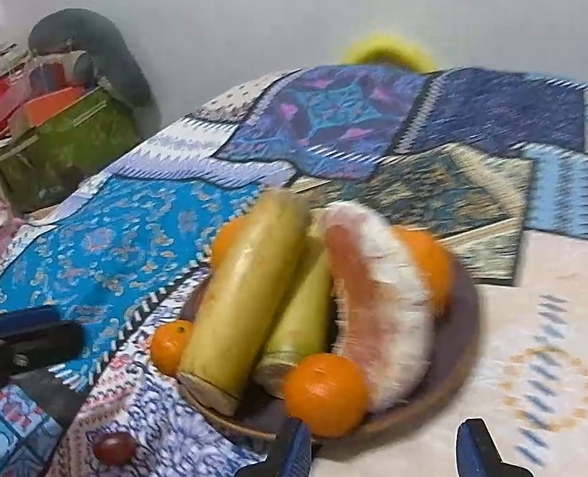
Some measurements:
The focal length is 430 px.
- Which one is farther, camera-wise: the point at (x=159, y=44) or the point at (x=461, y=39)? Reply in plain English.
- I'd go with the point at (x=159, y=44).
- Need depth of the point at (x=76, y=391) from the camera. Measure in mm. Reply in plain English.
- 272 mm from the camera.
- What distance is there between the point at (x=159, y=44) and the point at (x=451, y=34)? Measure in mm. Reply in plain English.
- I'd say 1005 mm.
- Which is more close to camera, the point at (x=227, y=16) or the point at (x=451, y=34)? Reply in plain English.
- The nearer one is the point at (x=451, y=34).
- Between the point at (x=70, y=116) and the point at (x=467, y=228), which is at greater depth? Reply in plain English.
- The farther one is the point at (x=70, y=116).
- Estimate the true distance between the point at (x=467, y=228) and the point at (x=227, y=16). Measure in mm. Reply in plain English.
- About 1301 mm, straight-line.
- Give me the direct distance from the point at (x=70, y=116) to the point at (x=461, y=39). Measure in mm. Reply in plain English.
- Estimated: 1297 mm.
